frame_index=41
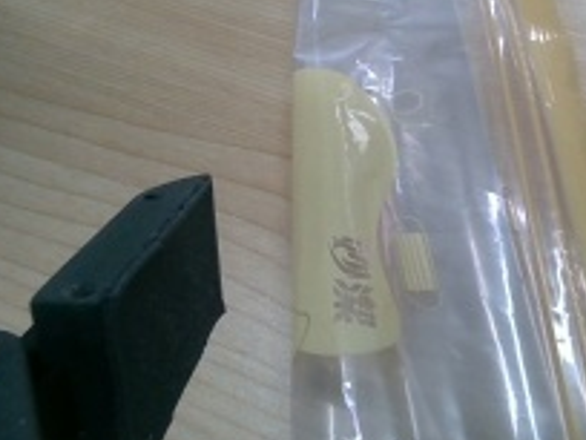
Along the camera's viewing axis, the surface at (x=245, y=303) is 173 millimetres out.
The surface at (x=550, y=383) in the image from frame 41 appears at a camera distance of 142 millimetres.
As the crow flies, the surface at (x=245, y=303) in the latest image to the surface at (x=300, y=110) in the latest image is 67 millimetres.
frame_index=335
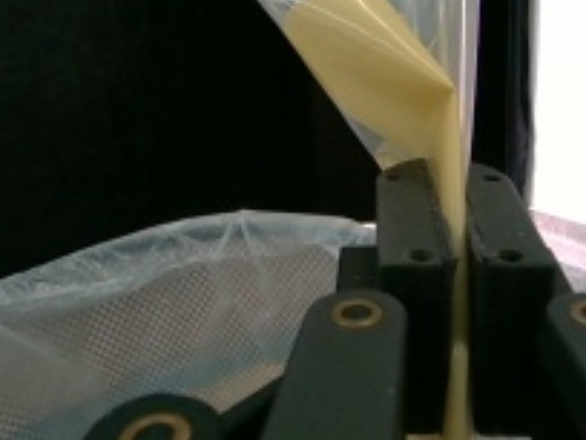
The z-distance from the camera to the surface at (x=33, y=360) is 289 millimetres.
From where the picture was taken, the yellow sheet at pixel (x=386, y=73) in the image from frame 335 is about 110 millimetres away.
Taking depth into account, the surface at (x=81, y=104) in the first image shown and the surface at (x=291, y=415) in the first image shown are 133 millimetres apart.
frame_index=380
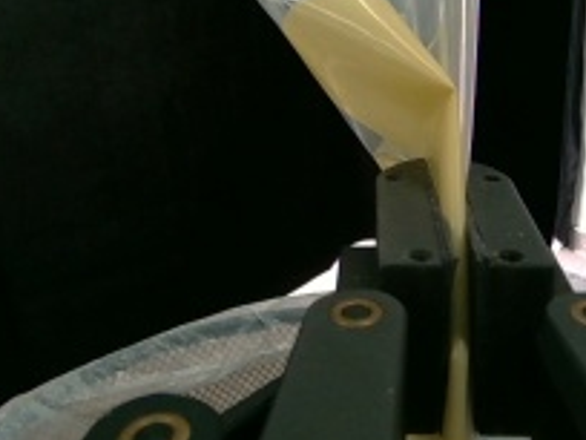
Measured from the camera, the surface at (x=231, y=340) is 276 millimetres away.
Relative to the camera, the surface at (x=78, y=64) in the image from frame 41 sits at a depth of 237 millimetres.
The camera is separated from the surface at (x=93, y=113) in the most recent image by 1199 millimetres.
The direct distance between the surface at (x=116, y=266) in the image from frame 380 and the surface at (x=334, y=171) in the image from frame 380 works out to 551 millimetres.
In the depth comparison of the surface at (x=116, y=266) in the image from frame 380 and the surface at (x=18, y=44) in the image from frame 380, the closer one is the surface at (x=18, y=44) in the image from frame 380.
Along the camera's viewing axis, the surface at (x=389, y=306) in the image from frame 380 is 73 millimetres out.
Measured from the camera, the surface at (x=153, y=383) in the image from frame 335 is 322 millimetres away.
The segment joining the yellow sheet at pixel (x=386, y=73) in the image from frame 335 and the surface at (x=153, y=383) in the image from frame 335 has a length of 251 millimetres.
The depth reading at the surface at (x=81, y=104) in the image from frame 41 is 225 millimetres.
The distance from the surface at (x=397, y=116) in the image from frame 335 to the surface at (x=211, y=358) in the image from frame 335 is 234 millimetres.
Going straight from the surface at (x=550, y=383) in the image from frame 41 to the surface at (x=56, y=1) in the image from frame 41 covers 232 millimetres.
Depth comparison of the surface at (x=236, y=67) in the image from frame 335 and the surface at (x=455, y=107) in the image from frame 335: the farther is the surface at (x=236, y=67) in the image from frame 335.
